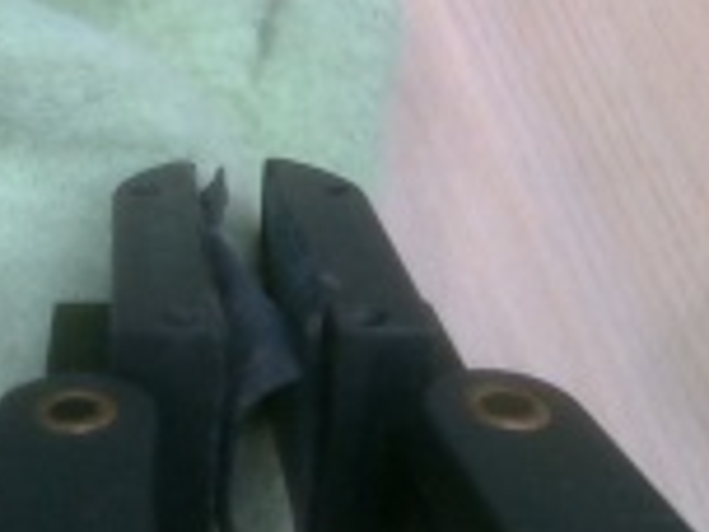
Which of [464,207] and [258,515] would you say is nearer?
[258,515]

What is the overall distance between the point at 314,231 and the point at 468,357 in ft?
0.205

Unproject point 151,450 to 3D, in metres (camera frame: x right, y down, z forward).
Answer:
(-0.014, 0.012, 0.067)

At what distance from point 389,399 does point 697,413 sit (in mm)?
86

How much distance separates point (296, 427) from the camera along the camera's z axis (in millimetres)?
86

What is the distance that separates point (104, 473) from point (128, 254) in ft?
0.086

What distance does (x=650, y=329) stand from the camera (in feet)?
0.518

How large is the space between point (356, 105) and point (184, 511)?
75mm

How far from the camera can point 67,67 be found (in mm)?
107

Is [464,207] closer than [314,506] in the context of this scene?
No

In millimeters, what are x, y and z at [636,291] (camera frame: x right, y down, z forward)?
(39, 3, 159)

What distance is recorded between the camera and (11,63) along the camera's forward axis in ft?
0.342

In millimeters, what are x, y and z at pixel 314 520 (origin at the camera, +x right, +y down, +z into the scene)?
(-4, 20, 82)

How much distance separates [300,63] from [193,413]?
73mm

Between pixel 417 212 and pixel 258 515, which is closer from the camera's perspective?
pixel 258 515

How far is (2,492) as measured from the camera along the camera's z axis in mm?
61

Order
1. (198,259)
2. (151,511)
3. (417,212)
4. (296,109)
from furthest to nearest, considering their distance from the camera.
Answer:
(417,212)
(296,109)
(198,259)
(151,511)

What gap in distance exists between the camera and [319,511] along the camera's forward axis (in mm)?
82

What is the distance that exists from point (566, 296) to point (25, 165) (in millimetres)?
84

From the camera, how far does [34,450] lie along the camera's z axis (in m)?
0.065

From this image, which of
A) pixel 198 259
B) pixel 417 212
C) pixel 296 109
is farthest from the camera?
pixel 417 212

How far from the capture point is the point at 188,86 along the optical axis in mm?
124

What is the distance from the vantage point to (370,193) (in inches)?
5.47
